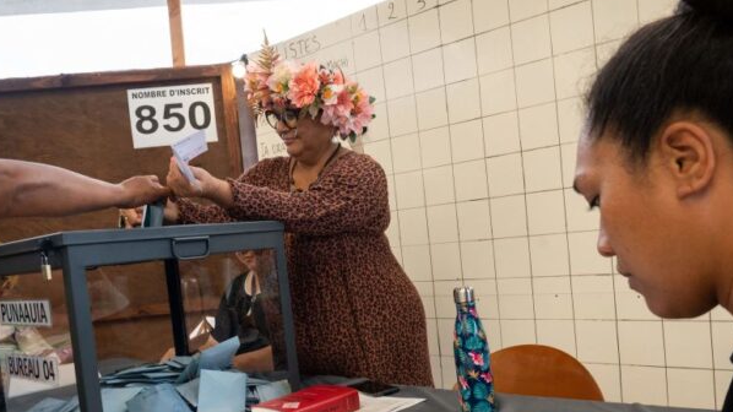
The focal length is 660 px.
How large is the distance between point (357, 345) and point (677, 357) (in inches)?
54.2

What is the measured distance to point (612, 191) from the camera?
0.73 m

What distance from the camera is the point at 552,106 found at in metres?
2.78

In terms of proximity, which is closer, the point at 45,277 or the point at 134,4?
the point at 45,277

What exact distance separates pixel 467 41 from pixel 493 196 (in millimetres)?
744

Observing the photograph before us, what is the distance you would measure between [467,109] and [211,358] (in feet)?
6.63

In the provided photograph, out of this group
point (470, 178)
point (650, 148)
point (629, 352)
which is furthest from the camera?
point (470, 178)

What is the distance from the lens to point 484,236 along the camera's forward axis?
3.12 metres

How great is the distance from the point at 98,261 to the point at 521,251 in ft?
6.79

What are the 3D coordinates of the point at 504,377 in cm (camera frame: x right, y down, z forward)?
(37, 46, 173)

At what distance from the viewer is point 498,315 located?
121 inches

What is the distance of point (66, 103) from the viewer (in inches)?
109

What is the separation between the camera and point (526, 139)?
2.89 meters

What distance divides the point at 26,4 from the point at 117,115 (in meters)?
2.11

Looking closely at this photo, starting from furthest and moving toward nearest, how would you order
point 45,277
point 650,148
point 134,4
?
point 134,4
point 45,277
point 650,148

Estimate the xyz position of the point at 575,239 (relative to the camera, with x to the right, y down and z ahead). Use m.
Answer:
(0.89, 0.14, 2.74)

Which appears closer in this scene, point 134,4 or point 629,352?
point 629,352

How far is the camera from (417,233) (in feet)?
11.3

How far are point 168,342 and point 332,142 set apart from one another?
916mm

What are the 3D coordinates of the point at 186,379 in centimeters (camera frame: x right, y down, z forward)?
(-38, 37, 144)

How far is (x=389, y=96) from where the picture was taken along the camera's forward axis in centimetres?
346

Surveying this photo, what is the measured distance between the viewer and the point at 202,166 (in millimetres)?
2849

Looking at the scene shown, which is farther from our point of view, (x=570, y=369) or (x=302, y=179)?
(x=302, y=179)
